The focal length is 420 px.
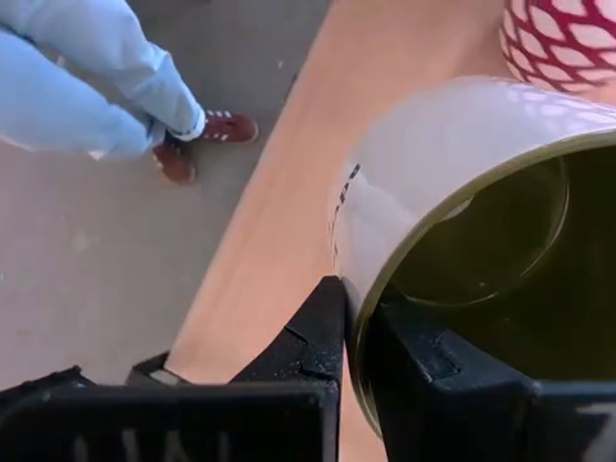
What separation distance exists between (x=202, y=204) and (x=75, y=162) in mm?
392

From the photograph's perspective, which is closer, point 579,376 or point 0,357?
point 579,376

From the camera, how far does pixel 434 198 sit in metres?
0.079

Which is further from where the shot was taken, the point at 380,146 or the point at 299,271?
the point at 299,271

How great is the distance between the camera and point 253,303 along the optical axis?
0.217m

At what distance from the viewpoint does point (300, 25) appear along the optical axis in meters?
1.118

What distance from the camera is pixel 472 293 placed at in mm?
151

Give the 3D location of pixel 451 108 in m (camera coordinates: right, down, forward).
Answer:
(0.035, -0.030, 0.101)

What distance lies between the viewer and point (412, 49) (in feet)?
0.707

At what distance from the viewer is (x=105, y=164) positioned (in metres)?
1.155

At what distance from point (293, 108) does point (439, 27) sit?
0.090 metres

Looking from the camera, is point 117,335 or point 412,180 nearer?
point 412,180

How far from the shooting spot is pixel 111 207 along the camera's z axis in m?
1.139

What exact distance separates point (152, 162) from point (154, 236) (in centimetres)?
20.4

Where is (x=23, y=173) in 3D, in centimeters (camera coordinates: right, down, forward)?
(-80.1, -16.1, 118.7)

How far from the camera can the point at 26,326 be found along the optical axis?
1135 mm

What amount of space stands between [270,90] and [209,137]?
214 mm

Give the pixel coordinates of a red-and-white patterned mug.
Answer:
(581,32)
